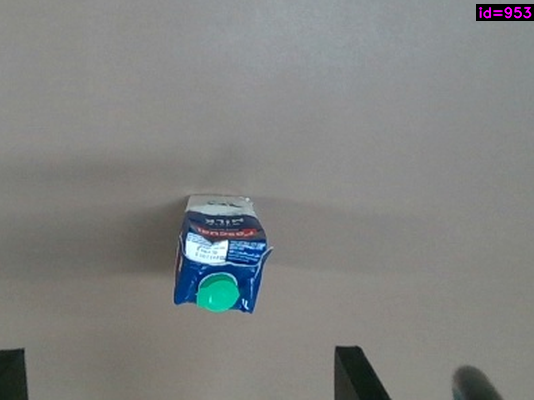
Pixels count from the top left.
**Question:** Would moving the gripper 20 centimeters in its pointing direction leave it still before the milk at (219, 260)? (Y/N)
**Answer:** Y

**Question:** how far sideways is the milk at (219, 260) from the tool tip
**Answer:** Should be 1.7 centimeters to the right.

